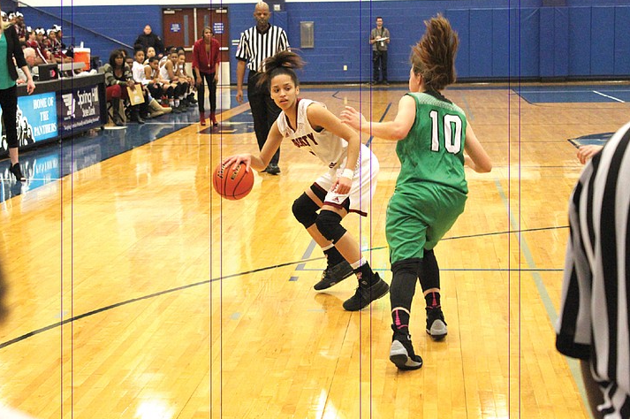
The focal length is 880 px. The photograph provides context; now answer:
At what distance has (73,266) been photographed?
5.17 m

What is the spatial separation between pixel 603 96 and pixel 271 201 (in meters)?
11.4

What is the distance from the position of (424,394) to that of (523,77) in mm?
19984

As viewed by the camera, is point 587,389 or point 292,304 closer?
point 587,389

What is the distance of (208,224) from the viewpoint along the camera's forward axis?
6.29m

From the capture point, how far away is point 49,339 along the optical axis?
12.6ft

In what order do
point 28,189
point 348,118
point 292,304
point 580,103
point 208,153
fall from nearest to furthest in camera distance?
point 348,118
point 292,304
point 28,189
point 208,153
point 580,103

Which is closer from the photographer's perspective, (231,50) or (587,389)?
(587,389)

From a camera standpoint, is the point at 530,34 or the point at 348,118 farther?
the point at 530,34

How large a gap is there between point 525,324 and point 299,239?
83.3 inches

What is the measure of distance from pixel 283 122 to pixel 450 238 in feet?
6.41

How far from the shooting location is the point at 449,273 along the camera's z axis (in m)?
4.88

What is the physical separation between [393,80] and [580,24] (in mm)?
4636

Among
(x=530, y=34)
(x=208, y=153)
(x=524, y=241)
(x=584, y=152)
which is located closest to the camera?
(x=584, y=152)

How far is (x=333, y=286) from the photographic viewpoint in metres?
4.72

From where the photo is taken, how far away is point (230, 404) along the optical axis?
3135 mm

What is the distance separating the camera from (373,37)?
21.0 metres

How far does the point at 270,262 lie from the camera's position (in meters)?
5.17

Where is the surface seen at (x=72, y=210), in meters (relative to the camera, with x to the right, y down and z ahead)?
(-1.89, 0.01, 6.82)

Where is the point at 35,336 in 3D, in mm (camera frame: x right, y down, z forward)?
(-1238, 562, 3895)

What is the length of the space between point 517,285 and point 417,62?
5.04ft

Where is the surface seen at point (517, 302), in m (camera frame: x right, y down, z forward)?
(0.99, 0.46, 4.32)

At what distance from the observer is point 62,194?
7402 millimetres
